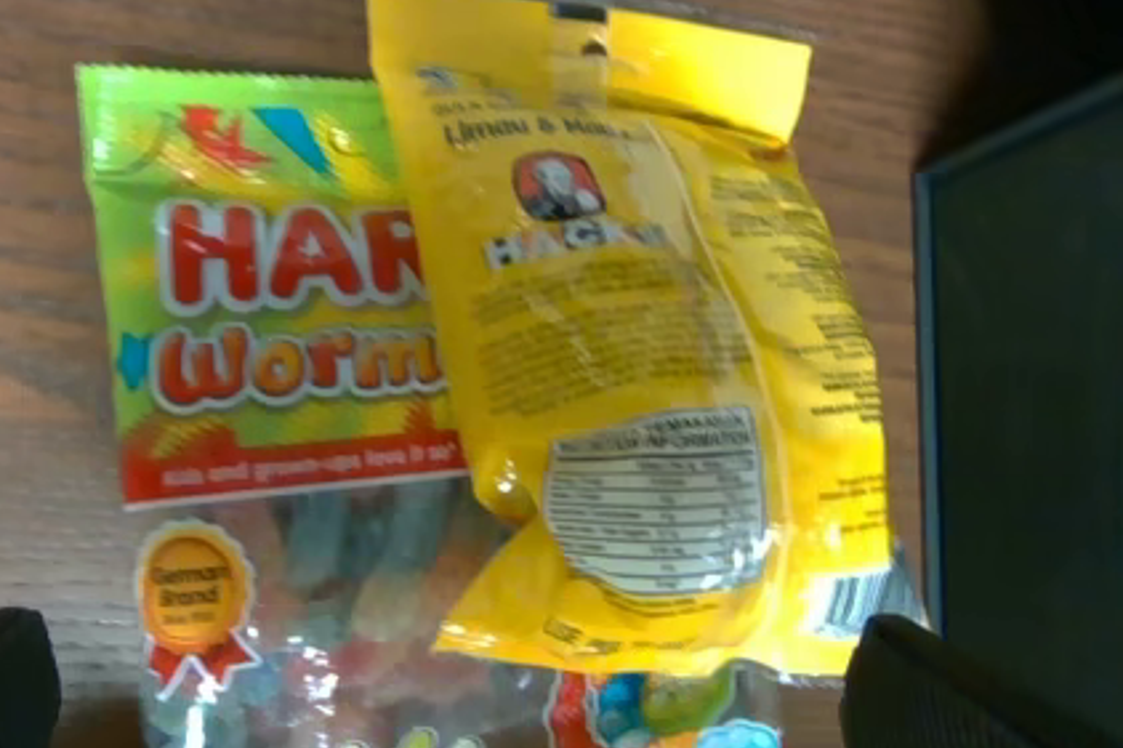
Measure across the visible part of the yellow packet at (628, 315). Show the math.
True size ≈ 8.2 cm
Opposite edges: (441, 336), (848, 291)
Apparent size = sqrt((848 - 441)^2 + (336 - 291)^2) = 409 px
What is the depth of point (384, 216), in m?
0.187
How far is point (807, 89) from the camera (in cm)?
23.3
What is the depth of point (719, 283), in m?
0.163
